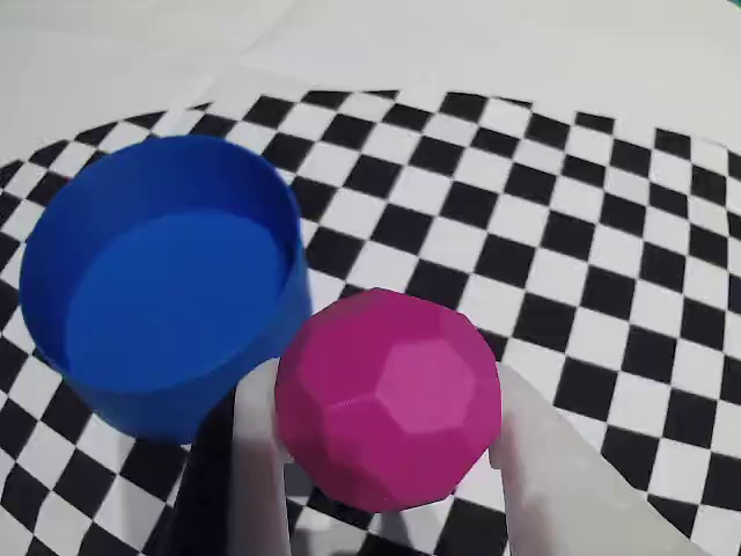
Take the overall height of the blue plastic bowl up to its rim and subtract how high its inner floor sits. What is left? ~3.9 cm
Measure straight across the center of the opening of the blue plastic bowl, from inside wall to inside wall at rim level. ~10.1 cm
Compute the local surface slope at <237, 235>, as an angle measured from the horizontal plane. ~2 degrees
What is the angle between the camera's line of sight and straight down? ~35 degrees
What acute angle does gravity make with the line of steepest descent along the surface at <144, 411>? ~2 degrees
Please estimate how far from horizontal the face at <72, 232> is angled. ~89 degrees
